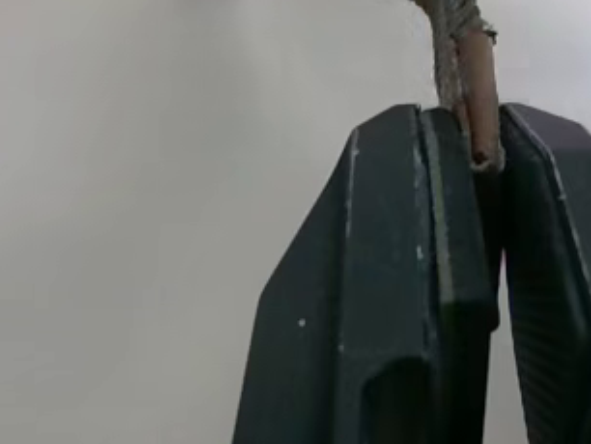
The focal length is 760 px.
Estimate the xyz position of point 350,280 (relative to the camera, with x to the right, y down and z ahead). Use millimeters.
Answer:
(5, 5, 63)

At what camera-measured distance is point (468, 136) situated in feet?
0.262

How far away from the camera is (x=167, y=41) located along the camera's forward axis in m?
0.228

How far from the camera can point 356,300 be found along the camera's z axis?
62 mm

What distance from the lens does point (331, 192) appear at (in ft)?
0.238

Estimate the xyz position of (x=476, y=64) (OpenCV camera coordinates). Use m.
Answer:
(0.021, -0.019, 0.087)

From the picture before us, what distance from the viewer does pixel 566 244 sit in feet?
0.208

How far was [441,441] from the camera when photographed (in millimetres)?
66

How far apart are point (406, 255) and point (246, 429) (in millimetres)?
18

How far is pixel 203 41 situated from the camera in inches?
9.29

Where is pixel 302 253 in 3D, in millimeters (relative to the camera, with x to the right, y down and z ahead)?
(1, 3, 69)

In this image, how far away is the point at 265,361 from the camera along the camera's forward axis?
6.4 centimetres

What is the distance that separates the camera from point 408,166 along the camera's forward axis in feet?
0.234
